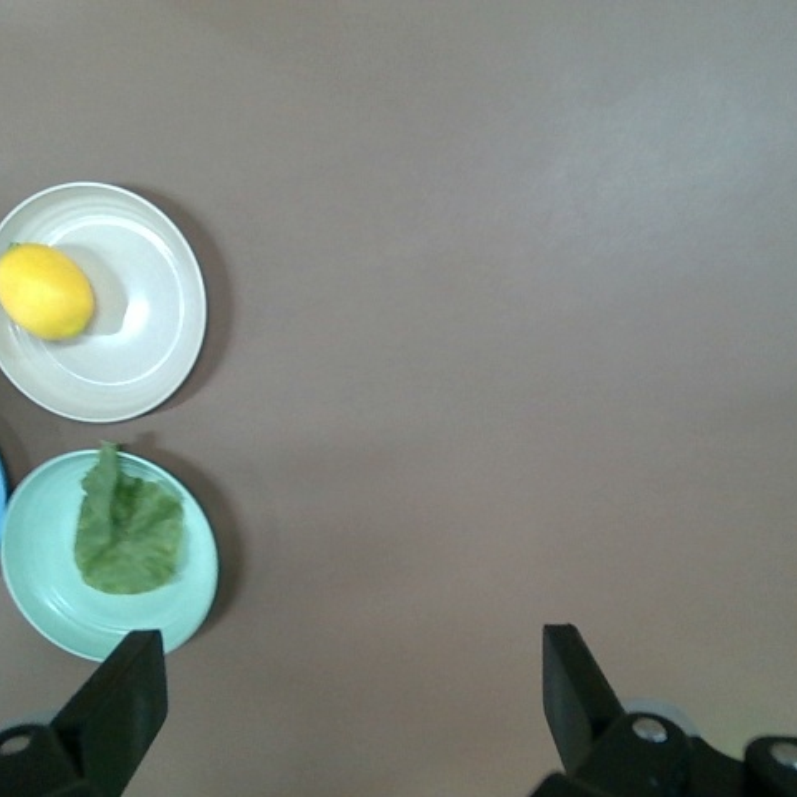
Distance from the claw tips to the lemon at <45, 293> is estimated at 44.9 cm.
